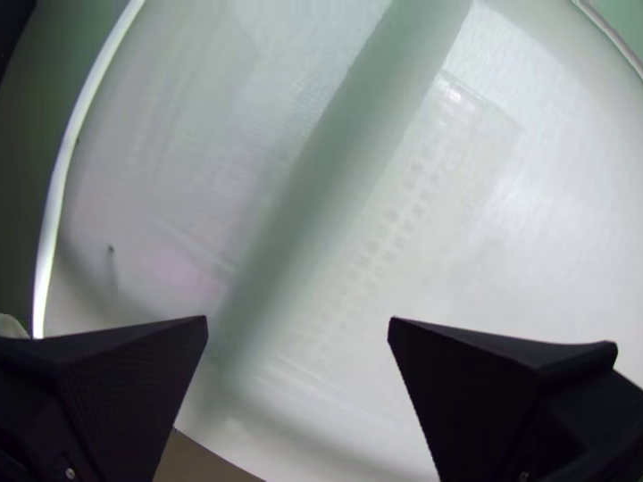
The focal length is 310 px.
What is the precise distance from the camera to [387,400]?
52.3 cm

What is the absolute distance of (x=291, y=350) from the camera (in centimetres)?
51.6

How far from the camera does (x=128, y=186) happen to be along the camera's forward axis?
47.9 cm

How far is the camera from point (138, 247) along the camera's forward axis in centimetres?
50.1

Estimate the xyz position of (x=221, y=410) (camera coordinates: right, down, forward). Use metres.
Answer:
(-0.206, 0.362, 0.561)

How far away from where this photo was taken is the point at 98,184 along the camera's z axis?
0.484m

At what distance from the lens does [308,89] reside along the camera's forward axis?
42.9 centimetres

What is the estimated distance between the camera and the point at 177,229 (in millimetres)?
488

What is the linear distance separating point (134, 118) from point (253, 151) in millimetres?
248

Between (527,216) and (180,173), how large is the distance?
58.5 cm

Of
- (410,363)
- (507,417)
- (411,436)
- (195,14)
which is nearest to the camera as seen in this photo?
(507,417)

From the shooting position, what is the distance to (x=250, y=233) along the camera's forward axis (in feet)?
1.571

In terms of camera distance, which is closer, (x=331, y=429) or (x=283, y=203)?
(x=283, y=203)

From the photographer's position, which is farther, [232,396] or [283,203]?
[232,396]

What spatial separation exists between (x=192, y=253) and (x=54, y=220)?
0.396 metres

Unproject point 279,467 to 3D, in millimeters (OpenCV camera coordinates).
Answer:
(-87, 536, 581)

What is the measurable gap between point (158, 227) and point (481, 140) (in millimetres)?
561

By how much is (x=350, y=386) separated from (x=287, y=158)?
0.414 m

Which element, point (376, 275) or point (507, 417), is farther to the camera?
point (376, 275)

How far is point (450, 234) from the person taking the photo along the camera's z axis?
453 millimetres

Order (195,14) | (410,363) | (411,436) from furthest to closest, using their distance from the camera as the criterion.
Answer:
(411,436), (195,14), (410,363)

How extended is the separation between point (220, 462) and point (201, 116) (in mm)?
665

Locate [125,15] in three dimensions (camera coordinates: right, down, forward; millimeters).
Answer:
(-389, -473, 407)
